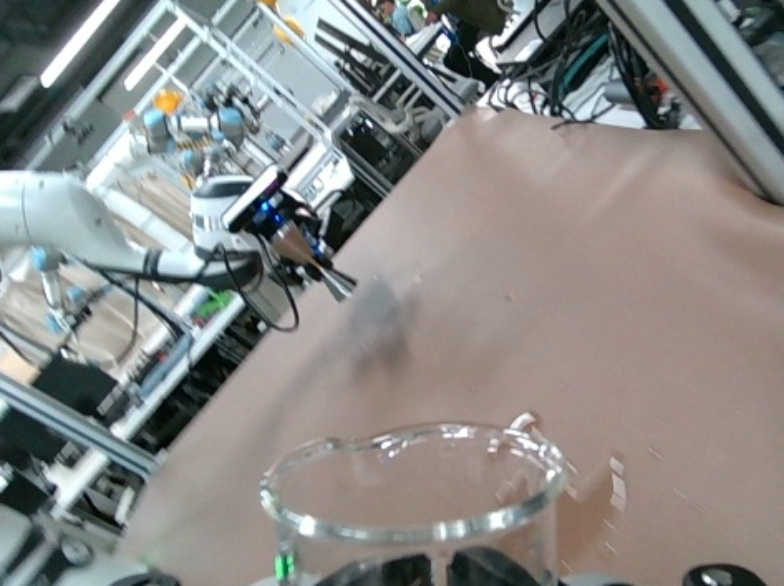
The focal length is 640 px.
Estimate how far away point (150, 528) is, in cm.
124.1
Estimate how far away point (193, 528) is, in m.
1.027
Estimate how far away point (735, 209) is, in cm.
48.9
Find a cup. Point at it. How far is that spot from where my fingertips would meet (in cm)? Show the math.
Where the fingertips would meet: pixel (445, 535), depth ≈ 16.4 cm
Cup: pixel (415, 565), depth ≈ 10.7 cm
Ahead = object depth - fingertip depth = 10.7 - 16.4 = -5.7 cm
Right of the fingertips ≈ -0.1 cm
Down from the fingertips ≈ -1.6 cm
Straight-line distance = √(ahead² + right² + down²) = √((-5.7)² + (-0.1)² + (-1.6)²) = 5.9 cm
